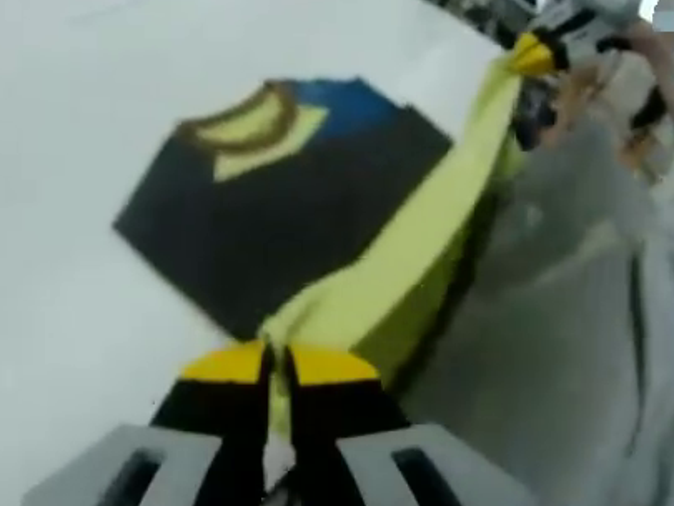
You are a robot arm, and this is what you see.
In camera coordinates, the spot at (24, 32) has a depth of 0.281 m.
Measured point to point, the spot at (24, 32) and the spot at (240, 0) are 0.359 m apart.
The spot at (110, 408) lies at a distance from the spot at (430, 293) of about 0.242 m.
Straight-line distance, the spot at (525, 4) to the spot at (260, 122): 0.787 m.
From the viewpoint of this photo, the spot at (430, 293) is 0.275 m away.
The range from the camera to the spot at (240, 0) is 0.452 m.
From where the picture was taken, the spot at (525, 4) is about 0.623 m away.
